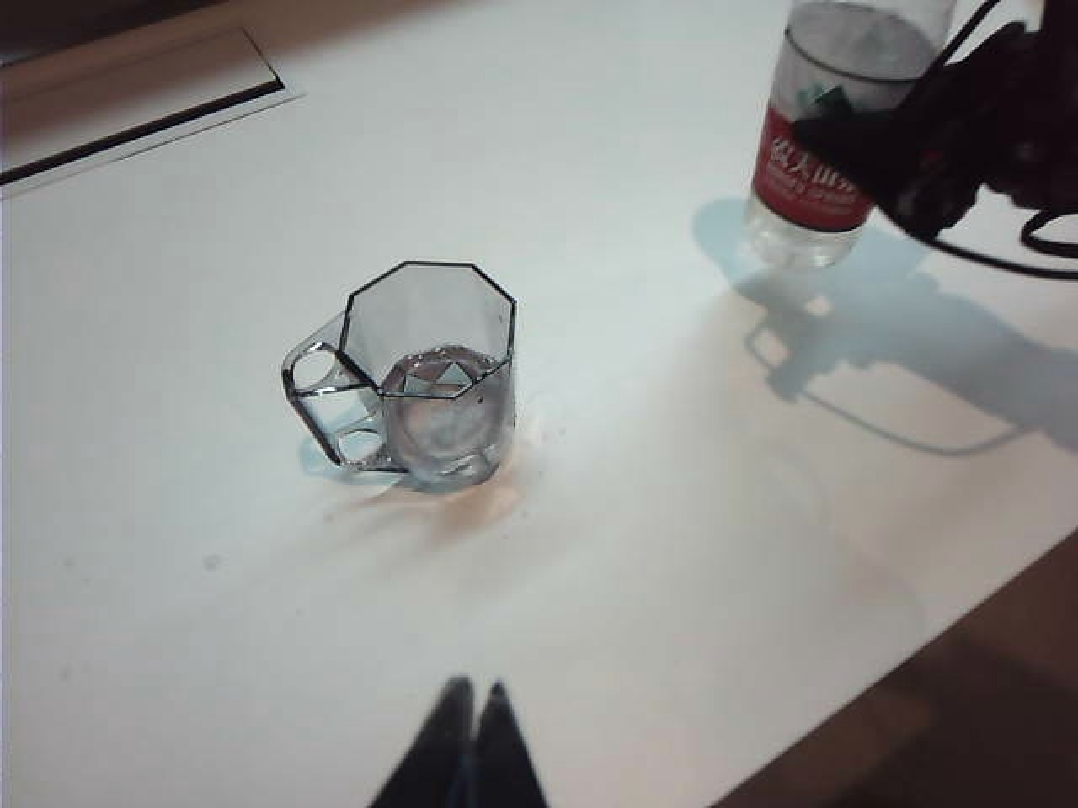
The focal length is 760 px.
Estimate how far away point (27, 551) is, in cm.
39.1
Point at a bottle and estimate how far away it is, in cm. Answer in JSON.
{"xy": [851, 58], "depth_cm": 34.8}
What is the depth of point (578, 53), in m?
0.621
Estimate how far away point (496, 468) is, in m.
0.413
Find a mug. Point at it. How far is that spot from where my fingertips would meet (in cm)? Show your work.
Where the fingertips would meet: at (478, 712), depth ≈ 9.5 cm
Mug: at (416, 349), depth ≈ 40.4 cm
Ahead = object depth - fingertip depth = 40.4 - 9.5 = 30.9 cm
Right of the fingertips ≈ -6.3 cm
Down from the fingertips ≈ -6.8 cm
Distance = sqrt(ahead^2 + right^2 + down^2) = sqrt(30.9^2 + (-6.3)^2 + (-6.8)^2) = 32.3 cm
